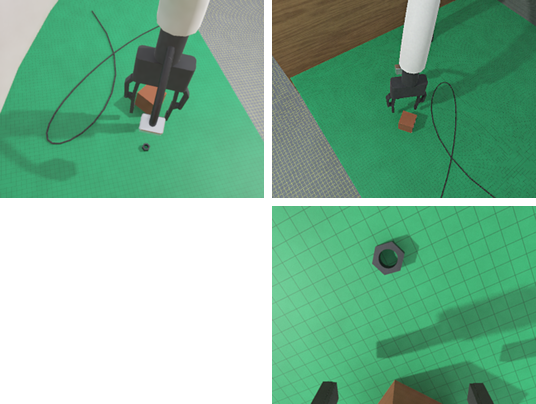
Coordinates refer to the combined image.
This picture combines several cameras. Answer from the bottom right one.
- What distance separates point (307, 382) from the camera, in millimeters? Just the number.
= 161
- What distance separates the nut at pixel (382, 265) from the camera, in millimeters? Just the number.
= 124
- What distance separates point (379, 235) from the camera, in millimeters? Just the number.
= 126
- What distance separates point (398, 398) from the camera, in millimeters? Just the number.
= 144
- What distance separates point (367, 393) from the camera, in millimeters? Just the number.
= 163
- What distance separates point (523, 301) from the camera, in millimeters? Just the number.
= 137
